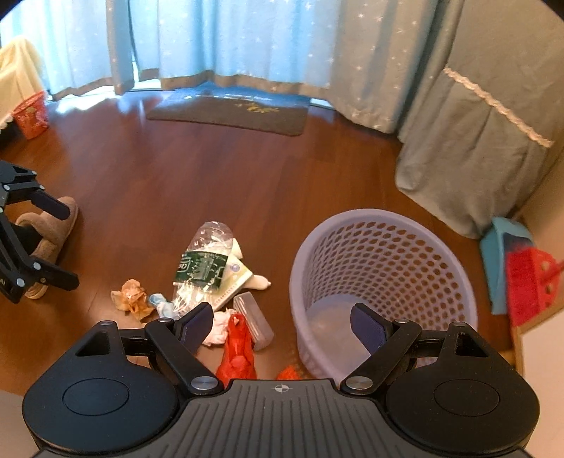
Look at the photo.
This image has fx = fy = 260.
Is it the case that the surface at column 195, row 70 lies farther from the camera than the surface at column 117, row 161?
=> Yes
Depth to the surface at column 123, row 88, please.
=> The depth is 100.1 cm.
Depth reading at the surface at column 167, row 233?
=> Estimated at 55.6 cm.
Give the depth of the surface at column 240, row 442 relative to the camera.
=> Estimated at 3.6 cm.
